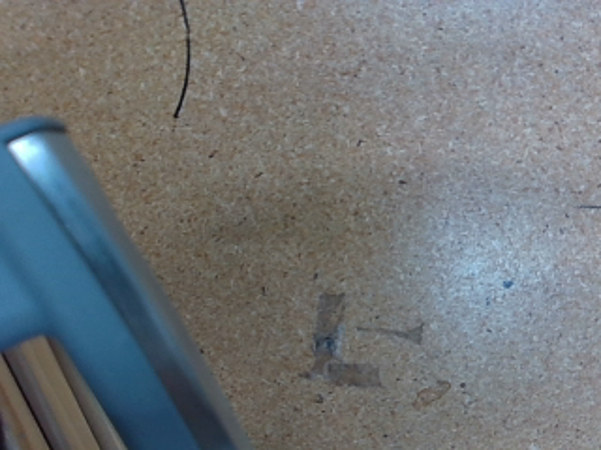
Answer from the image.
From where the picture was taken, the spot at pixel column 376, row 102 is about 0.226 metres away.
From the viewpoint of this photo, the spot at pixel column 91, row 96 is 0.245 metres away.
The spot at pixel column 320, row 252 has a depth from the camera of 0.245 metres.
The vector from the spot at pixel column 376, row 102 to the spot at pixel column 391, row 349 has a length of 0.106 metres.
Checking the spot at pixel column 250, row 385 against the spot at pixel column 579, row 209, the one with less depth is the spot at pixel column 579, row 209.
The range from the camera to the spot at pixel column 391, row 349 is 0.251 metres.
